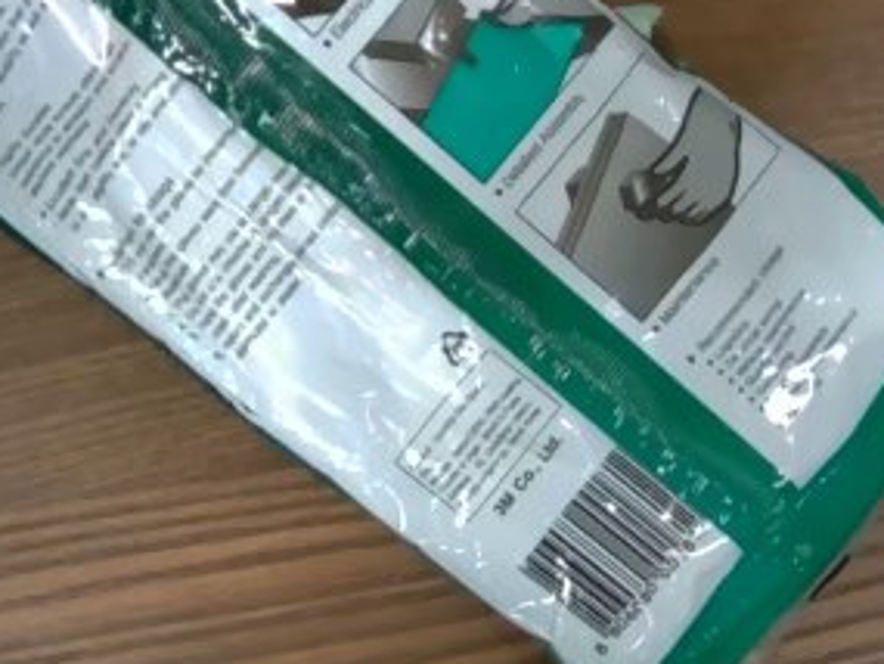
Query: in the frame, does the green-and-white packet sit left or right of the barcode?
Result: left
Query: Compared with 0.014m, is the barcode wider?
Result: yes
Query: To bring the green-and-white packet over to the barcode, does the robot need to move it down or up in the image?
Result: down
